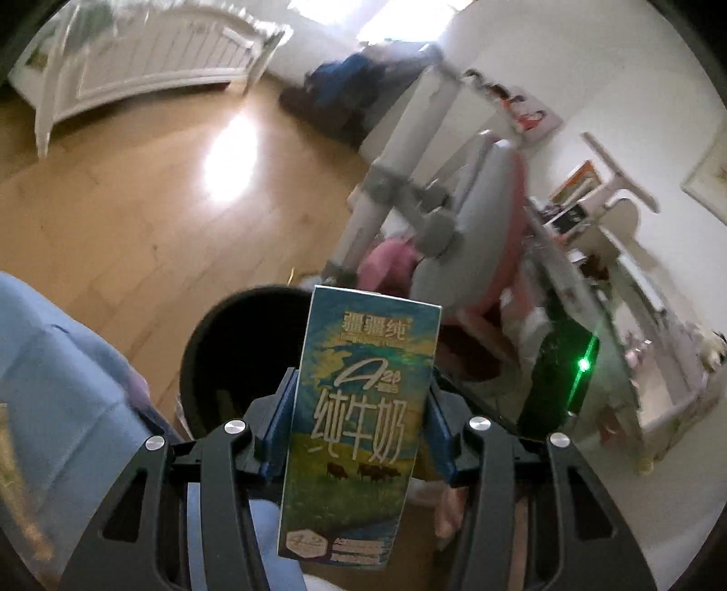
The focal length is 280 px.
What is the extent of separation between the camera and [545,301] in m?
0.33

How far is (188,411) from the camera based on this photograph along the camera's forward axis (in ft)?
0.72

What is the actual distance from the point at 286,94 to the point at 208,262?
2074 mm

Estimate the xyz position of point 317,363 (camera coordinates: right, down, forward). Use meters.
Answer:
(-0.014, 0.022, 0.101)

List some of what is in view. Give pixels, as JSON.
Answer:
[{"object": "round black trash bin", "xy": [236, 359]}, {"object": "white desk", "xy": [613, 272]}]

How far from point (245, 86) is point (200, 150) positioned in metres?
1.32

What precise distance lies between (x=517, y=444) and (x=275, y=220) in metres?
1.20

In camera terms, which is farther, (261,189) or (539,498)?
(261,189)

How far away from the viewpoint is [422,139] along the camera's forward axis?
0.47 metres

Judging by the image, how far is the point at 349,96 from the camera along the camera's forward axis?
1.88 meters

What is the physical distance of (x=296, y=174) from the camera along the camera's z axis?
144.5 cm

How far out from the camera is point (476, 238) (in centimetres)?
42.9

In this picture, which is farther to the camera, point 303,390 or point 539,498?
point 303,390

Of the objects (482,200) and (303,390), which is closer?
(303,390)

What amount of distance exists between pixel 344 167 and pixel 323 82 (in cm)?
87.5

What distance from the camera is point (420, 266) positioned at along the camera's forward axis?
1.971ft

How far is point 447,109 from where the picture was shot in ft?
1.39

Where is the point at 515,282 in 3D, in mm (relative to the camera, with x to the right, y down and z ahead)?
(254, -32, 399)
